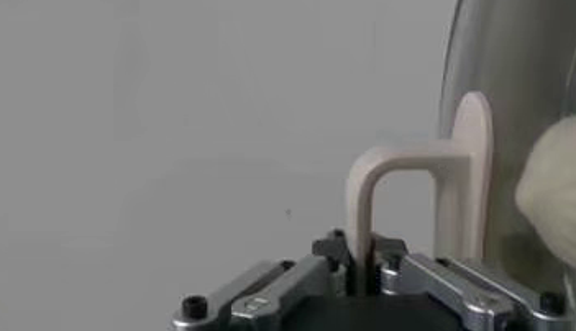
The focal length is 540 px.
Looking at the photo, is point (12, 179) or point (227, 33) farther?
point (12, 179)

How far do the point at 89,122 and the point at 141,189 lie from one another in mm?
80

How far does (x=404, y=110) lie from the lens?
1.624 feet

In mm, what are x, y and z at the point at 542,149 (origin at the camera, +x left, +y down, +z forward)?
(-127, -8, 262)

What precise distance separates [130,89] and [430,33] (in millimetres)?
281

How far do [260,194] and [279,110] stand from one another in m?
0.083

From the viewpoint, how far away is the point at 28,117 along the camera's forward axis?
523 mm

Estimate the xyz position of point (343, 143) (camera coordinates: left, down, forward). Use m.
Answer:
(-0.053, -0.021, 0.507)

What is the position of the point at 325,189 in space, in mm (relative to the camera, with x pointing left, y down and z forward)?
(-37, 22, 519)

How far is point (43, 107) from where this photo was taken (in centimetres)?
52.0

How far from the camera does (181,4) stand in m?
0.485

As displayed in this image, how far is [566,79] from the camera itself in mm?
285

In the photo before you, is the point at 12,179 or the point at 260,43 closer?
the point at 260,43

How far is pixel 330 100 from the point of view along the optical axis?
1.633ft

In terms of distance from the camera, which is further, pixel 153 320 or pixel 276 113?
pixel 153 320

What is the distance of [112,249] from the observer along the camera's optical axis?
0.546m

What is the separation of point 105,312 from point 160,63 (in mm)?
255

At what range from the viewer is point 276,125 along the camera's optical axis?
50.6 centimetres

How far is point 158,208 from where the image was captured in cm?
53.3

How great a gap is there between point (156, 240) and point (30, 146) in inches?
5.86

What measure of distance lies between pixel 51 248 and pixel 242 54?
268 mm
